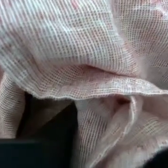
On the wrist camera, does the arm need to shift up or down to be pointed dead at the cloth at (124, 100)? up
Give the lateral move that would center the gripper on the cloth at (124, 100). right: 0.7 cm
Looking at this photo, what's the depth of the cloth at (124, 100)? about 7.3 cm
